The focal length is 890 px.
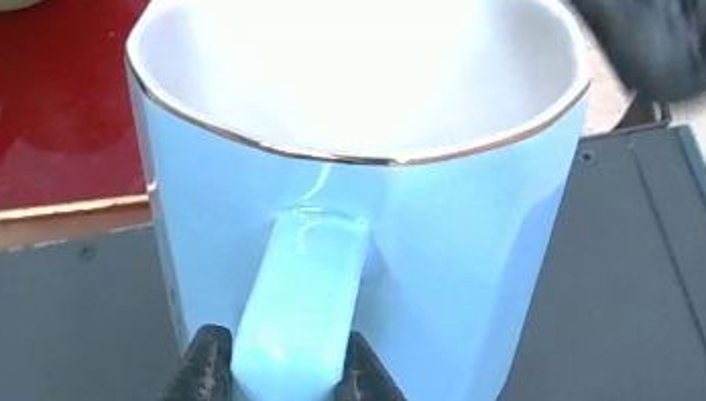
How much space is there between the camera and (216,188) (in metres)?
0.143

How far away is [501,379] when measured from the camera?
0.191m

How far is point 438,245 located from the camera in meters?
0.145

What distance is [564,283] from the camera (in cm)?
25.8

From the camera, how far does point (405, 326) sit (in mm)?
153

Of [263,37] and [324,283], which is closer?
[324,283]

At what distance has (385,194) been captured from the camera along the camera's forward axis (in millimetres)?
137

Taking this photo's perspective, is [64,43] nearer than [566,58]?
No

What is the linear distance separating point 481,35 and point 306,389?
103 millimetres

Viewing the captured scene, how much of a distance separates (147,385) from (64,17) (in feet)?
0.572

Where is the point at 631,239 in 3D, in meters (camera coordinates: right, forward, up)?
(0.081, 0.264, -0.012)

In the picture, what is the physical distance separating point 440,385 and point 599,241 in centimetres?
11.3

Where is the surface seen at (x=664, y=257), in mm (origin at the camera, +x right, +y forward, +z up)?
(90, 261, -17)

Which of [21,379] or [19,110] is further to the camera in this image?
[19,110]

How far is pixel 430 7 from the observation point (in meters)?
0.193

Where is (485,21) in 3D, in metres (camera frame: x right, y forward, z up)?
(0.027, 0.189, 0.037)

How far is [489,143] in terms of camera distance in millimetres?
140

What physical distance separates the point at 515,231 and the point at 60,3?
26.2 centimetres

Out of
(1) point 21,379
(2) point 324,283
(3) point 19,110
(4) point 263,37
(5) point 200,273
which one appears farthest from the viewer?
(3) point 19,110

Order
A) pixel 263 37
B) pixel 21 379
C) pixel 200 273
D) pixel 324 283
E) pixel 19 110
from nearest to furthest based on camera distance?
pixel 324 283 < pixel 200 273 < pixel 263 37 < pixel 21 379 < pixel 19 110

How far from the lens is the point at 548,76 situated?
0.571ft
